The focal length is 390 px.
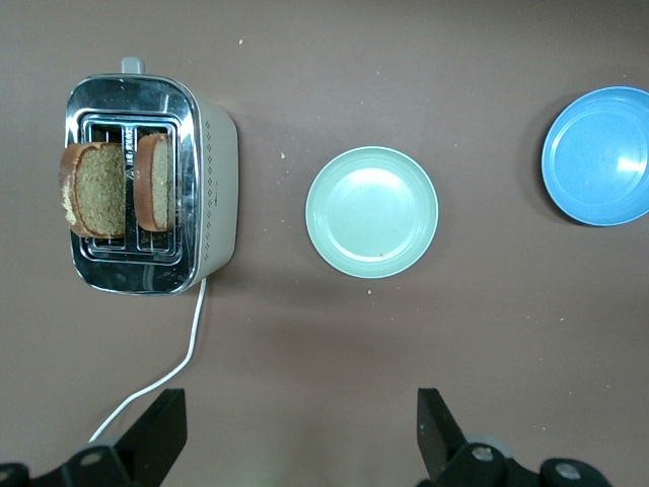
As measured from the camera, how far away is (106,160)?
43.2 centimetres

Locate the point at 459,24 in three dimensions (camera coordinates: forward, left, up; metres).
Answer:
(0.568, -0.193, 0.325)

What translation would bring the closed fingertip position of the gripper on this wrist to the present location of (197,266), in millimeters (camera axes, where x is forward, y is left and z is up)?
(297, 143, 40)

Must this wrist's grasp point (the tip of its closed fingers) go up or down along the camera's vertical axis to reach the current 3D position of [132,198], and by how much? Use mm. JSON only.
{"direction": "up", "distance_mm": 118}

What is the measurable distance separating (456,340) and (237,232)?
0.394m

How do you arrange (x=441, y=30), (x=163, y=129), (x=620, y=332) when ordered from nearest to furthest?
(x=163, y=129), (x=441, y=30), (x=620, y=332)

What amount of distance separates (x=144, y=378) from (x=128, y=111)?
1.499ft

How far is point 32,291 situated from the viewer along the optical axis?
0.653 m

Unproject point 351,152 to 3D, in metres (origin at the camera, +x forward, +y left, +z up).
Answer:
(0.577, -0.035, 0.139)

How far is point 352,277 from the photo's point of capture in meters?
0.630

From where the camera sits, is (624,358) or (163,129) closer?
(163,129)

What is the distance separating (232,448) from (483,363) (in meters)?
0.453

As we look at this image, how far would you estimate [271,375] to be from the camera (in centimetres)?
65.9

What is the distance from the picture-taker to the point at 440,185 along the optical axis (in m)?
0.603

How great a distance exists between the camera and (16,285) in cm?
65.2

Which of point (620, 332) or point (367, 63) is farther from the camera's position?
point (620, 332)

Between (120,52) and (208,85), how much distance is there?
0.143 metres

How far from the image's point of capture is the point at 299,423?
67.1 cm

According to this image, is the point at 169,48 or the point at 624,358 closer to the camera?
the point at 169,48

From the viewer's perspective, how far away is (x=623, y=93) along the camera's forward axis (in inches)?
22.12

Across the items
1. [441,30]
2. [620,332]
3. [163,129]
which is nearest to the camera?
[163,129]

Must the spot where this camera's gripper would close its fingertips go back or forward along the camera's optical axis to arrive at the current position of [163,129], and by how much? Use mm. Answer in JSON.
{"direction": "forward", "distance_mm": 269}

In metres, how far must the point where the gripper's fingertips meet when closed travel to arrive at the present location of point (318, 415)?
0.551

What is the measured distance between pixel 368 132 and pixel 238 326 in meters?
0.373

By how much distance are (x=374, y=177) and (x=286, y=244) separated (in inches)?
6.79

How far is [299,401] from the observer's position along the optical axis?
665mm

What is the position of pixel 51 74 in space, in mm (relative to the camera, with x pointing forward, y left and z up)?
(599, 425, 266)
